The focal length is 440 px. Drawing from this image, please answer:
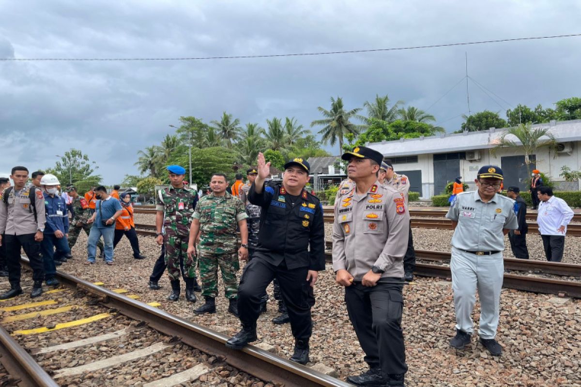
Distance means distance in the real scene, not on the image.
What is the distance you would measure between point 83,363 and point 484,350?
12.9 ft

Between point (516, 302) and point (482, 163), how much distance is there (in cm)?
2729

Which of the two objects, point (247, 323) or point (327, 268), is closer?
point (247, 323)

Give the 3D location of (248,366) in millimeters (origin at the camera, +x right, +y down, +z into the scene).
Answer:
(-376, 1538, 3938)

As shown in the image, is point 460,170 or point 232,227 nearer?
point 232,227

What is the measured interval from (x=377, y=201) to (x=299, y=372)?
4.92ft

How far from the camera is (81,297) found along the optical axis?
266 inches

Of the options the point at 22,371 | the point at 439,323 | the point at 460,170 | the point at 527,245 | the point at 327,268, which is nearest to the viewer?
the point at 22,371

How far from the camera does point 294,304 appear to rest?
402 centimetres

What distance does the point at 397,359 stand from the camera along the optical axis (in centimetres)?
323

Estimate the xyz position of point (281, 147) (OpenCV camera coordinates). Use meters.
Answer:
(-1.12, -5.70, 55.25)

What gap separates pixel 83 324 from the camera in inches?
214

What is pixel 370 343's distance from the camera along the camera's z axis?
3518mm

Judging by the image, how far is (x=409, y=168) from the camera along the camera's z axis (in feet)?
112

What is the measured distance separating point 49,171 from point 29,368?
7210 cm

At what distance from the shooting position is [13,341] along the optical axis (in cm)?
455

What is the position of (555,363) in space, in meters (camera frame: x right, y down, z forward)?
(2.44, 1.57, 4.09)

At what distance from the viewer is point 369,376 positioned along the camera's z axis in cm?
351

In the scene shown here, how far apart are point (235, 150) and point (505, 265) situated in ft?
158

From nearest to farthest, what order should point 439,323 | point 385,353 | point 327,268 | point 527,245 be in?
point 385,353 < point 439,323 < point 327,268 < point 527,245

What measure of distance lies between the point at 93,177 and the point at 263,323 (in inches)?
2640

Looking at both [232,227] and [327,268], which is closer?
[232,227]

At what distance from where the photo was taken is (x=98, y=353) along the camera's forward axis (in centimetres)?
447
